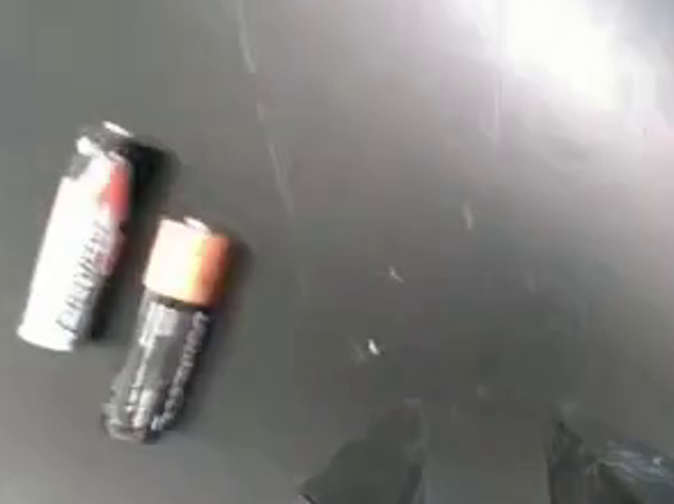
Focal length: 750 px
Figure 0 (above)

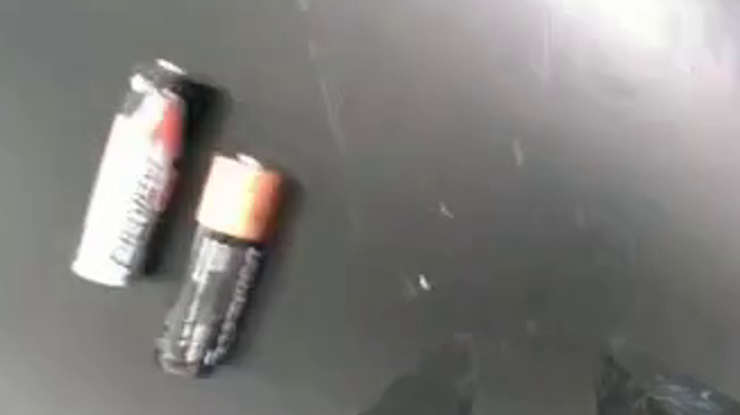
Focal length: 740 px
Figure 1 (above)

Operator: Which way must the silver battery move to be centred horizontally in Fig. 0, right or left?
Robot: right
